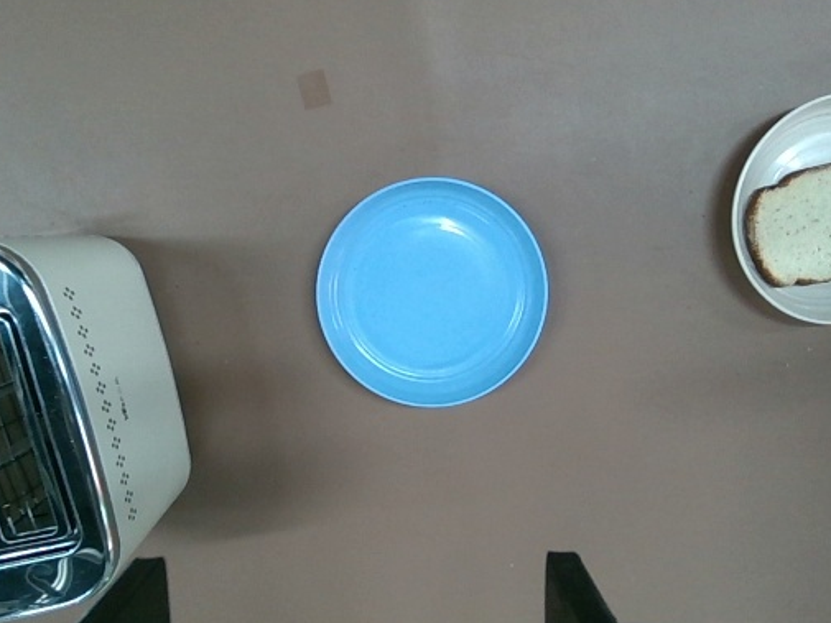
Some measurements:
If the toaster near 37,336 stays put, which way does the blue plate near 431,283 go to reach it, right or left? left
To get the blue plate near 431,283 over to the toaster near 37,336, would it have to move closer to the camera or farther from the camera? closer
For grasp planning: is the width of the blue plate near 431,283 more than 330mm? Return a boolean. false
